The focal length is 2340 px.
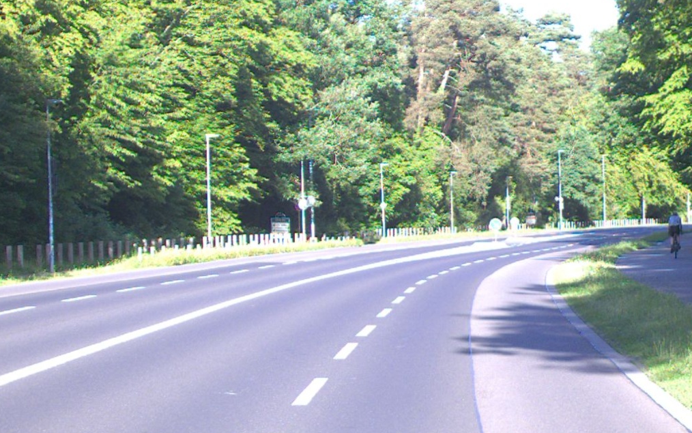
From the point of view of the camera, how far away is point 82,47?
7537cm

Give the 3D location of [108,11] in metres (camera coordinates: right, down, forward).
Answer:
(-8.01, -6.85, 79.60)

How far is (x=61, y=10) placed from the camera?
74.2 metres

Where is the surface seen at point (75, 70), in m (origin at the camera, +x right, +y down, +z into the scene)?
(-8.17, -4.39, 71.29)

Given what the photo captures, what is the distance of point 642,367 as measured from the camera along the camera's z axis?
2336cm

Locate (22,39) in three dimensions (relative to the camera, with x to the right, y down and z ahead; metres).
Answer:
(-9.90, -5.39, 72.43)

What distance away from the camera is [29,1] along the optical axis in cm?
7105

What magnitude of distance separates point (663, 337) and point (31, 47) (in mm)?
47277

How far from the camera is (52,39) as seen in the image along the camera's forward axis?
231 feet

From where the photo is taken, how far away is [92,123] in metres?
79.0

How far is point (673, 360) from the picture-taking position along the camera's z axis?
2365cm

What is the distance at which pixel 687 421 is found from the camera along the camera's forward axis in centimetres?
1725

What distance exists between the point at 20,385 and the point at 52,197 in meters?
58.7

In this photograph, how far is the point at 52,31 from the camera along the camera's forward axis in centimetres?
7045
